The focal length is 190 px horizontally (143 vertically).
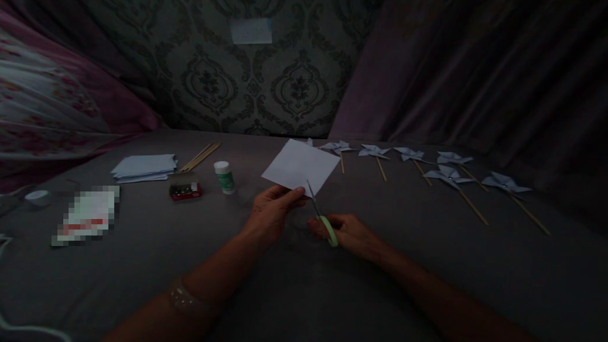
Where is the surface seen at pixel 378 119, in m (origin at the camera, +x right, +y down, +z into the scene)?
(0.266, -0.245, 0.692)

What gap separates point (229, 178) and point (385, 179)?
0.398m

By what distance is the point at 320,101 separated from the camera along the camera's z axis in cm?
74.5

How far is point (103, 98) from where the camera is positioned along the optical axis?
0.518m

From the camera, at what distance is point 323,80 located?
0.689 m

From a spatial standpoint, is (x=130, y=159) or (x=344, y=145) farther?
(x=344, y=145)

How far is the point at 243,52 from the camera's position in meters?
0.628

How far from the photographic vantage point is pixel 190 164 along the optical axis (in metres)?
0.501

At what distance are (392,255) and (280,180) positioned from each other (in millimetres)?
207

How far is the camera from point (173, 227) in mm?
332

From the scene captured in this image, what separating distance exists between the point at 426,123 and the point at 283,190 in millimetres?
694

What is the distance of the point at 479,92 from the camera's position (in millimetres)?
631

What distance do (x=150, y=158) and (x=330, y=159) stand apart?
506 mm

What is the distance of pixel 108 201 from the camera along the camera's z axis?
0.317 metres

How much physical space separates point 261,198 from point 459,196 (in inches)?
18.93

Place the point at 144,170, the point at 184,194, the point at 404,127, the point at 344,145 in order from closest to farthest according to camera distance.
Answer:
the point at 184,194 < the point at 144,170 < the point at 344,145 < the point at 404,127

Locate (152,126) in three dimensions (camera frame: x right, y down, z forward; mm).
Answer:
(-585, -229, 687)

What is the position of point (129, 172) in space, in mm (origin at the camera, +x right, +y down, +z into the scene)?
(-425, 6, 428)

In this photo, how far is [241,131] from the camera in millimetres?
864

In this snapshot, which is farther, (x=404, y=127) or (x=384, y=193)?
(x=404, y=127)

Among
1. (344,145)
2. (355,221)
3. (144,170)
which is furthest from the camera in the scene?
(344,145)

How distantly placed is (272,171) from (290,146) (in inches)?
2.56

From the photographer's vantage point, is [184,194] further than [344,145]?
No
